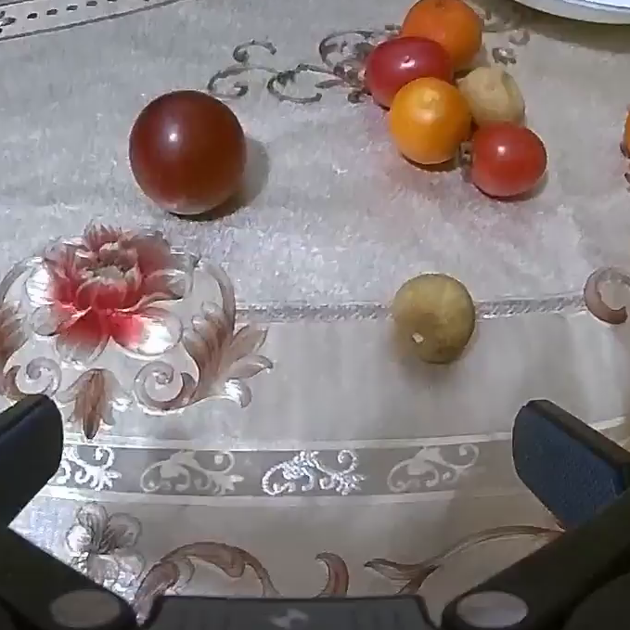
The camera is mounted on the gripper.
Can you estimate how wide the dark maroon round fruit at pixel (186, 149) actually is in centimeters?
approximately 3.9 cm
Give me the depth of the tomato at pixel (397, 61). Give it in centimeters.
approximately 26.1 cm
Checking: how far is the dark maroon round fruit at pixel (186, 149) from my camera right now in centimeters?
approximately 22.3 cm
